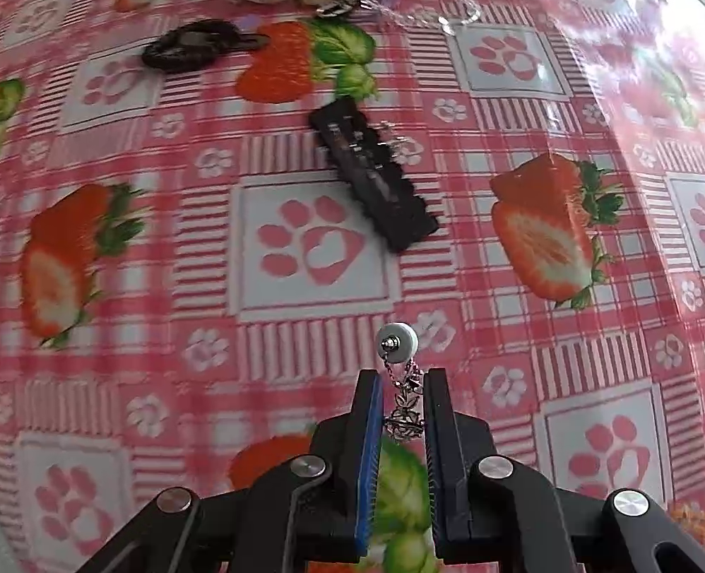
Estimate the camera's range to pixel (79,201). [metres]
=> About 0.201 m from the camera.
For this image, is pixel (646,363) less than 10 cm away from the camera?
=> no
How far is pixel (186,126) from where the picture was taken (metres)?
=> The depth is 0.217 m.
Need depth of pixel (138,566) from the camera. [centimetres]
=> The camera is 5.4 cm from pixel (138,566).
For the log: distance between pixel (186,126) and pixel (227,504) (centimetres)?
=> Looks like 20.4 cm.
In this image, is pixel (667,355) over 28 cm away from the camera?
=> no
